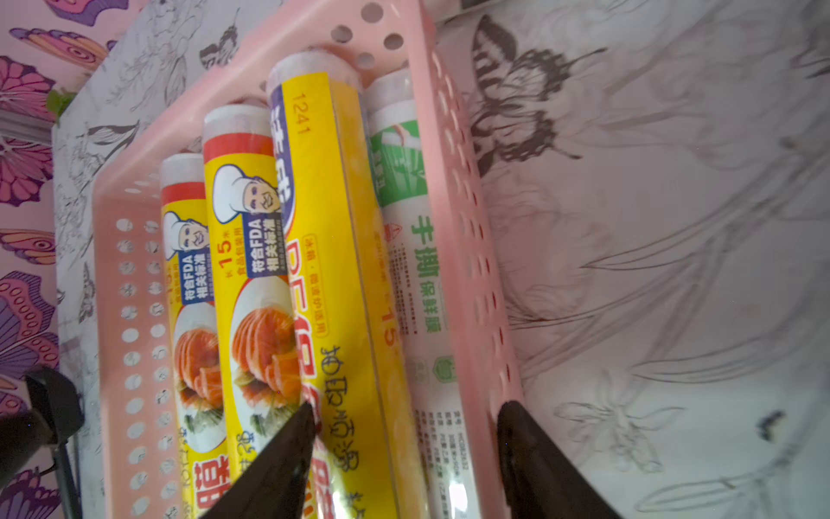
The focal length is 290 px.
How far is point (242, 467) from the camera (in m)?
0.111
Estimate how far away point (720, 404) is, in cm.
11.0
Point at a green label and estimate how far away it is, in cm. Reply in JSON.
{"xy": [396, 143], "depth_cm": 11.2}
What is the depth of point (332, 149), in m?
0.101
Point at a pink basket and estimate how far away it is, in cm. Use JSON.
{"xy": [128, 204], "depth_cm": 19.9}
